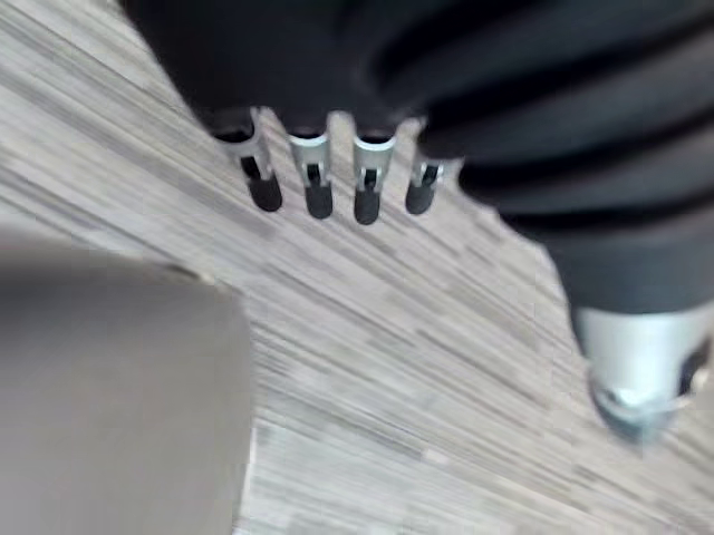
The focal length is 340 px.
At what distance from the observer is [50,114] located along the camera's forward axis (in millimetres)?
470

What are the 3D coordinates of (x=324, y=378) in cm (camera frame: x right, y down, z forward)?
(-7.5, 18.3, 60.8)

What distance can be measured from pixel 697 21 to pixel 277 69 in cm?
9.8

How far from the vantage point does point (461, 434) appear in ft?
2.391

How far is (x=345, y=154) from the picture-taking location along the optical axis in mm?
666

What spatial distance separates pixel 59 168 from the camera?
469 millimetres

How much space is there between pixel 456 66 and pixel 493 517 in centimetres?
92.6

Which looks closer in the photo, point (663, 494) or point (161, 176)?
point (161, 176)

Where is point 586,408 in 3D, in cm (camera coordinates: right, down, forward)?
(60.2, 35.6, 90.8)

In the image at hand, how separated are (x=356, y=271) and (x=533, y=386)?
1.814 ft

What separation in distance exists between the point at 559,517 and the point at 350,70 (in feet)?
3.603

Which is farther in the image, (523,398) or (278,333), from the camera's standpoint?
(523,398)

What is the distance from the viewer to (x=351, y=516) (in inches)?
23.85

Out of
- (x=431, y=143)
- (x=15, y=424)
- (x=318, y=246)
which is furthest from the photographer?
(x=318, y=246)

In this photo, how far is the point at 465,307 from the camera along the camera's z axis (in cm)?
76.8

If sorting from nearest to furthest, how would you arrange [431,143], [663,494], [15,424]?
[15,424]
[431,143]
[663,494]

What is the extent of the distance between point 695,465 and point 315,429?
1.382m

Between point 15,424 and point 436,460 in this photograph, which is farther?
point 436,460

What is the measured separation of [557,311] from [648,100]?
0.936 m

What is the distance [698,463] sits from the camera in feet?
3.696

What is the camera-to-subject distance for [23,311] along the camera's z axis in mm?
86

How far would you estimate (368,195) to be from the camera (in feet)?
0.614

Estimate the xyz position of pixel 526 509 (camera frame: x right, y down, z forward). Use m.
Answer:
(0.379, 0.546, 0.784)
